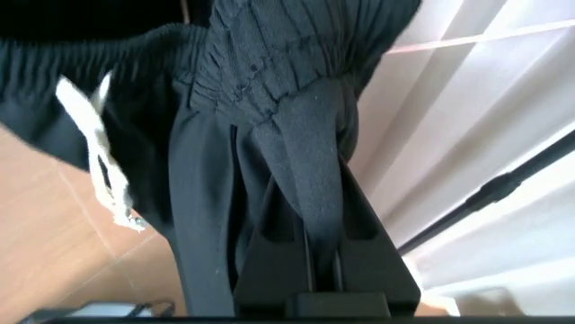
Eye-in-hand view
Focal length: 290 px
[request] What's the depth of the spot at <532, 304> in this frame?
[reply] 80.0 cm
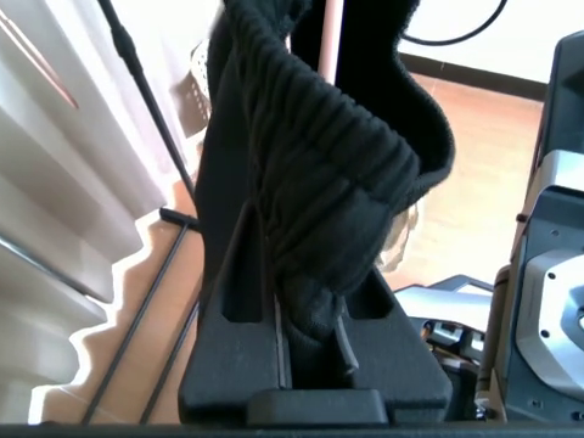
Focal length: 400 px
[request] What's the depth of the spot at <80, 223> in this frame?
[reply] 106.0 cm
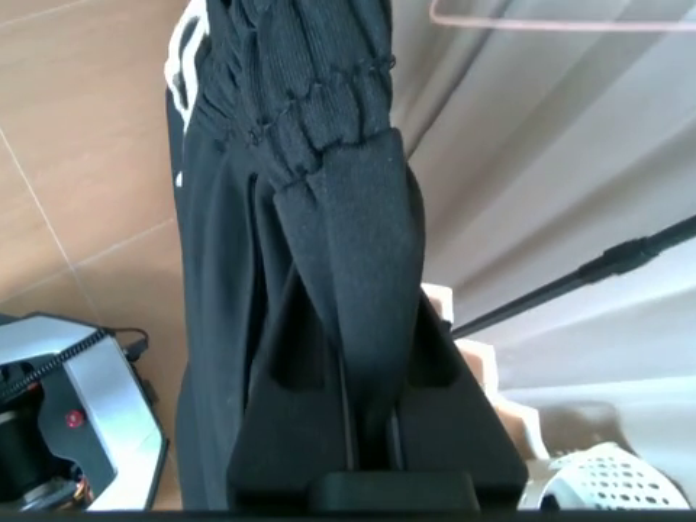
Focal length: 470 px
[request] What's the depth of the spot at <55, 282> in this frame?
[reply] 109.8 cm
